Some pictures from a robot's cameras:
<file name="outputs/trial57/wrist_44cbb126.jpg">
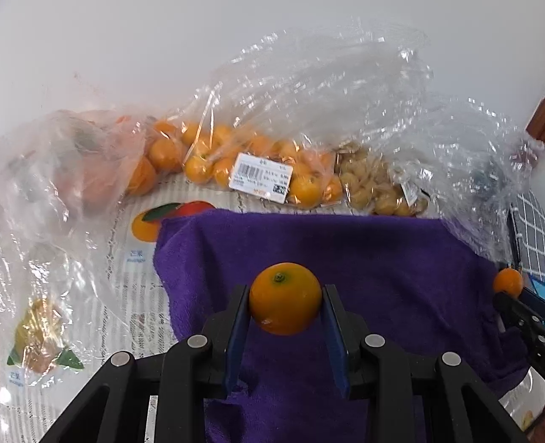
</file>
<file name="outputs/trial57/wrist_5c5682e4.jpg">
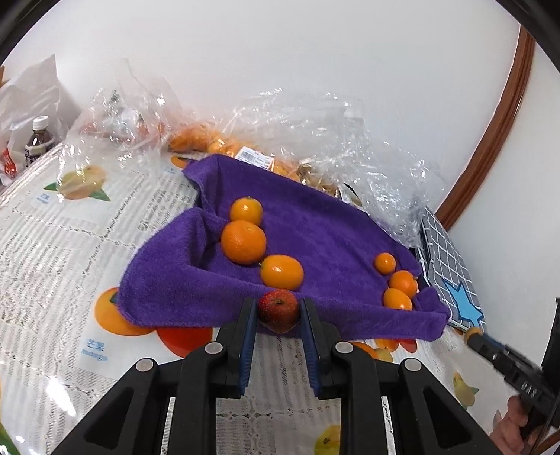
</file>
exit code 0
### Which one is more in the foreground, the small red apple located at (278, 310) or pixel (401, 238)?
Going with the small red apple located at (278, 310).

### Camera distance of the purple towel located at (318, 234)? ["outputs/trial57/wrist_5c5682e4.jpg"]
Close to 0.31 m.

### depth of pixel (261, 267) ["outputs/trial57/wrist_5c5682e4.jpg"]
It's 0.19 m away.

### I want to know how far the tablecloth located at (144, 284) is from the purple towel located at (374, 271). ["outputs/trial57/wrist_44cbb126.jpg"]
They're about 0.20 m apart.

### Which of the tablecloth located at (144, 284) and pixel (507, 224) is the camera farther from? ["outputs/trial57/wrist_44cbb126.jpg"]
That's pixel (507, 224).

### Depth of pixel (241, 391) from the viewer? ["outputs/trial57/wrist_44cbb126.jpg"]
It's about 0.13 m away.

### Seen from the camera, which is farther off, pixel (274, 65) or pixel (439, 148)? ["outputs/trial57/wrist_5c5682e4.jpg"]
I think pixel (439, 148).

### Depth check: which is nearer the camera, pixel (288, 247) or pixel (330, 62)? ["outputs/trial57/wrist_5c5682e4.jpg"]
That's pixel (288, 247).

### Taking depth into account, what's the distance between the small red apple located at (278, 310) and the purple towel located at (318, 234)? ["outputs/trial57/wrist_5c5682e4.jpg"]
Approximately 0.21 m.

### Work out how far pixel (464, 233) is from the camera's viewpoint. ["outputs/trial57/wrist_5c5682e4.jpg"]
Roughly 0.57 m.

